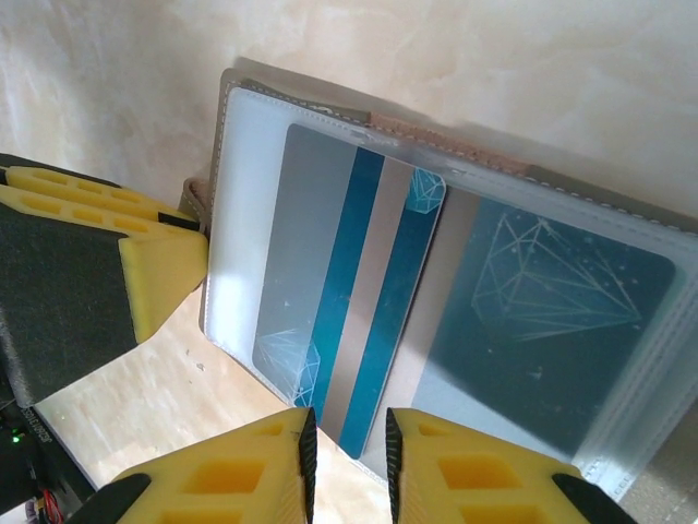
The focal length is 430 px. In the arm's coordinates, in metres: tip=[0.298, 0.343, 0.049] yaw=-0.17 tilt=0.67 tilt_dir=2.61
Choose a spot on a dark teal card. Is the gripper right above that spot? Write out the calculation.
Dark teal card: at (545, 317)
Going straight down, the gripper lands at: (408, 383)
Offset right in the image ≈ 0.032 m
Offset up in the image ≈ 0.025 m
Image right, in the arm's axes = (cos(yaw), sin(yaw)) = (cos(-0.17), sin(-0.17)) = (0.986, -0.169)
Image up, in the arm's axes = (-sin(yaw), cos(yaw)) = (0.169, 0.986)
Move = offset right · image right + offset up · image up = 0.032 · (0.986, -0.169) + 0.025 · (0.169, 0.986) = (0.036, 0.019) m
Target = tip + move = (0.298, 0.343) + (0.036, 0.019) = (0.334, 0.362) m
Distance to move = √(0.036² + 0.019²) = 0.041 m
Lined up (within 0.02 m)? 0.041 ≥ 0.02, so no
